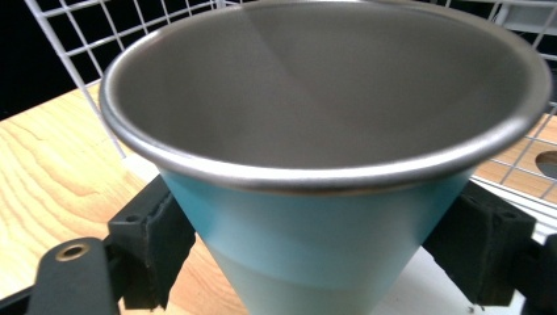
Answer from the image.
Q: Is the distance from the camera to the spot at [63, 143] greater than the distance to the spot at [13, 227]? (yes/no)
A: yes
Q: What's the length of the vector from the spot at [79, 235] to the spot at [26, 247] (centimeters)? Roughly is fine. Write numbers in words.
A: four centimetres
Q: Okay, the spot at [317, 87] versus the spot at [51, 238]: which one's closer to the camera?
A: the spot at [317, 87]
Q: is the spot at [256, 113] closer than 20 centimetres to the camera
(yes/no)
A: yes
